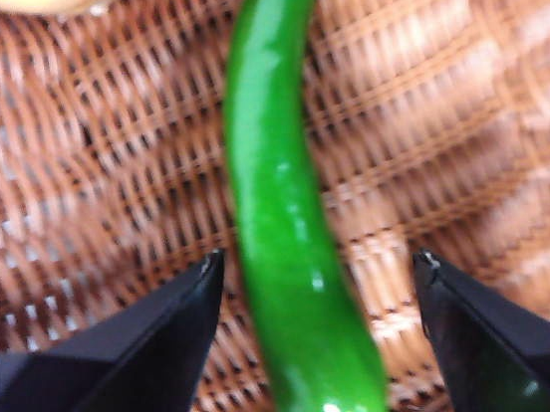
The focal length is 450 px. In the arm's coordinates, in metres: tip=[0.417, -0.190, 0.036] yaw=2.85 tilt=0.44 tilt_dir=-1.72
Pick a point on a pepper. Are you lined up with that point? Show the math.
Pepper: at (284, 223)
Where the gripper would land: (320, 265)
Gap right in the image ≈ -0.007 m
Gap up in the image ≈ 0.014 m
Image right, in the arm's axes = (cos(yaw), sin(yaw)) = (cos(2.85), sin(2.85)) = (-0.958, 0.287)
Image up, in the arm's axes = (-sin(yaw), cos(yaw)) = (-0.287, -0.958)
Move = gap right * image right + gap up * image up = -0.007 * (-0.958, 0.287) + 0.014 * (-0.287, -0.958) = (0.003, -0.015) m
New position = tip + move = (0.417, -0.190) + (0.003, -0.015) = (0.420, -0.205) m
Distance to move = sqrt(0.003^2 + (-0.015)^2) = 0.015 m
Lined up (within 0.02 m)? 0.015 < 0.02, so yes
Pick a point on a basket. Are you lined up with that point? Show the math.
Basket: at (471, 132)
Where the gripper would land: (320, 265)
Gap right in the image ≈ 0.047 m
Gap up in the image ≈ 0.040 m
Image right, in the arm's axes = (cos(yaw), sin(yaw)) = (cos(2.85), sin(2.85)) = (-0.958, 0.287)
Image up, in the arm's axes = (-sin(yaw), cos(yaw)) = (-0.287, -0.958)
Move = gap right * image right + gap up * image up = 0.047 * (-0.958, 0.287) + 0.040 * (-0.287, -0.958) = (-0.057, -0.025) m
New position = tip + move = (0.417, -0.190) + (-0.057, -0.025) = (0.360, -0.215) m
Distance to move = sqrt((-0.057)^2 + (-0.025)^2) = 0.062 m
Lined up (within 0.02 m)? 0.062 >= 0.02, so no
